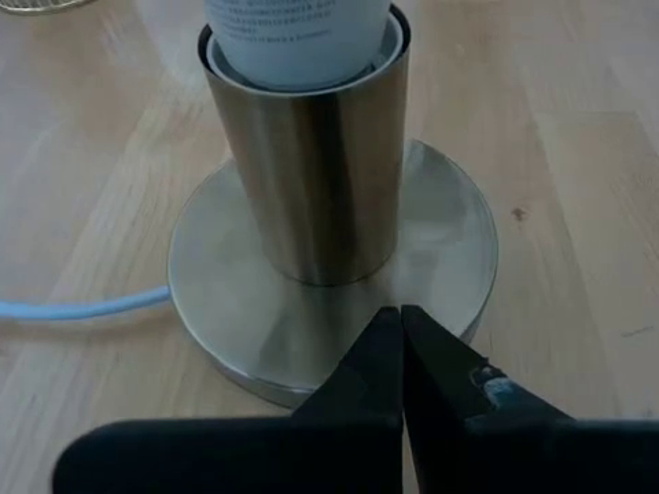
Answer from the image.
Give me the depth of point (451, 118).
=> approximately 19.0 cm
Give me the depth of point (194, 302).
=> approximately 13.2 cm
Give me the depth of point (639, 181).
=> approximately 15.8 cm
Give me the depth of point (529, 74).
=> approximately 20.4 cm
